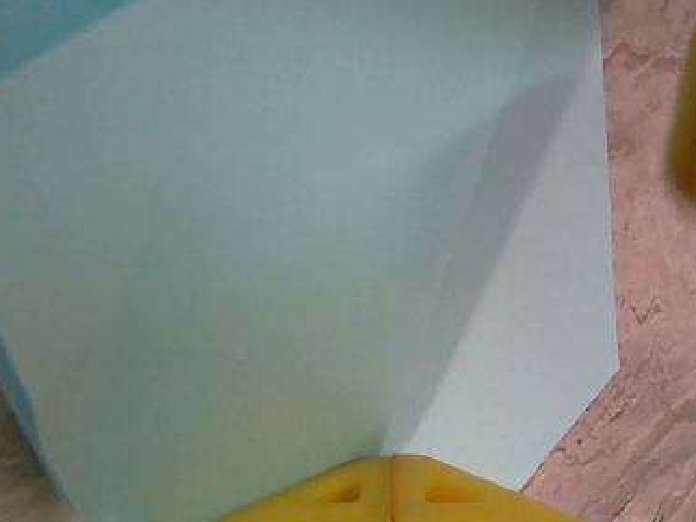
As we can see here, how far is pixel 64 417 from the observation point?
0.207 feet

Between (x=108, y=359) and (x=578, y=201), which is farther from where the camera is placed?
(x=578, y=201)

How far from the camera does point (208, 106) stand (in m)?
0.066

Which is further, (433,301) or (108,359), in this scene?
(433,301)

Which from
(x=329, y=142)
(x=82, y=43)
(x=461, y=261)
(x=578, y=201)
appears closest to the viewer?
(x=82, y=43)

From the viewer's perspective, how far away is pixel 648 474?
0.173 metres

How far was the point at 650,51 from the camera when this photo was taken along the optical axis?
12.7 centimetres

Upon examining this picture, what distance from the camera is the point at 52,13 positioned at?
0.055 metres

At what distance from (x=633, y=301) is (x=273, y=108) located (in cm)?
10.1

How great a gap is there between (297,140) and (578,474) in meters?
0.101

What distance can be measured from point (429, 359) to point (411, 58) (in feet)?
0.132

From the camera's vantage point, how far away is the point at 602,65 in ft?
0.379

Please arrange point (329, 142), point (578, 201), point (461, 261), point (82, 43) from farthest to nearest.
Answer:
point (578, 201) > point (461, 261) > point (329, 142) > point (82, 43)

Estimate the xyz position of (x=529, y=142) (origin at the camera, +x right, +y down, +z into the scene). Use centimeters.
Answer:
(2.7, -1.8, 10.6)

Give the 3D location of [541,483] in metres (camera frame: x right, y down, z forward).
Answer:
(0.035, 0.040, 0.133)

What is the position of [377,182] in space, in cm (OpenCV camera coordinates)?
(0.3, -0.9, 8.4)

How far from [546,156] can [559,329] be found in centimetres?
3.2

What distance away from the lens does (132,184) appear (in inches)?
2.47

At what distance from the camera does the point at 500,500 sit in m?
0.077

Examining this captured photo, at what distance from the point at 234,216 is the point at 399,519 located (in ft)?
0.113

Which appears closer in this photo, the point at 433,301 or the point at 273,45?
the point at 273,45

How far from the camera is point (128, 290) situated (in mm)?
65

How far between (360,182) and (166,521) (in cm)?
4.0
